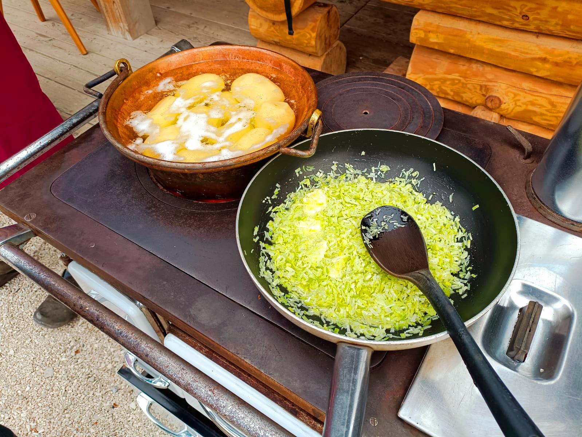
The depth of the round stove lid at pixel x=378, y=103 is 79.7 centimetres.
For the surface at x=580, y=321 versus the surface at x=120, y=95, closer to the camera is the surface at x=580, y=321.
The photo places the surface at x=229, y=54 at a depth of 79.4 centimetres.
The surface at x=190, y=83 sits 76.5 centimetres from the camera.
Between the round stove lid at pixel x=378, y=103 and the surface at x=120, y=95, the distance is 38.3 centimetres.
As the crow flies, the surface at x=229, y=54 to the surface at x=580, y=321 is 59.9 centimetres.
